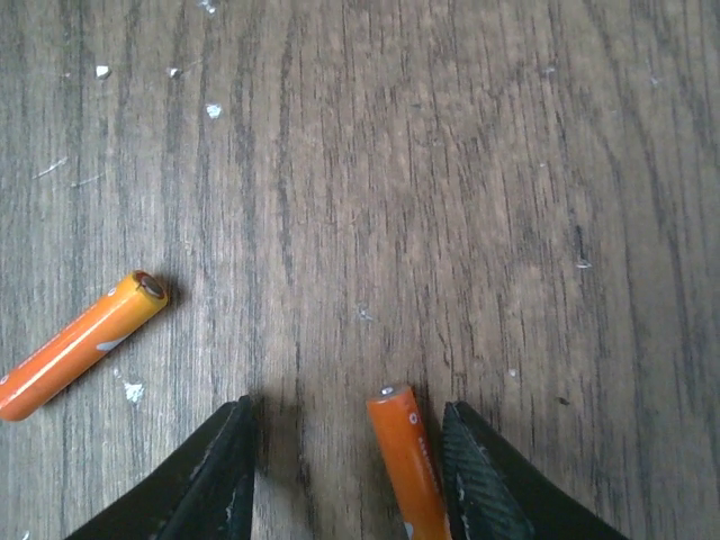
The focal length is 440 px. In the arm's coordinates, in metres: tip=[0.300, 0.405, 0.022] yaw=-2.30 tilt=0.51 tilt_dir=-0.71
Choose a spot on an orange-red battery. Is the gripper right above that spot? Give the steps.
Orange-red battery: pixel (138, 297)
Where the gripper would land: (365, 427)
Gap right in the picture ≈ -0.049 m
Gap up in the picture ≈ 0.028 m
Picture right, in the arm's axes = (cos(yaw), sin(yaw)) = (cos(-2.30), sin(-2.30)) = (-0.666, -0.746)
Picture up, in the arm's axes = (-sin(yaw), cos(yaw)) = (0.746, -0.666)
Move = gap right × picture right + gap up × picture up = -0.049 × (-0.666, -0.746) + 0.028 × (0.746, -0.666) = (0.054, 0.018) m
New position = tip + move = (0.300, 0.405) + (0.054, 0.018) = (0.354, 0.423) m
Length of the move = √(0.054² + 0.018²) = 0.057 m
Lined up (within 0.02 m)? 0.057 ≥ 0.02, so no
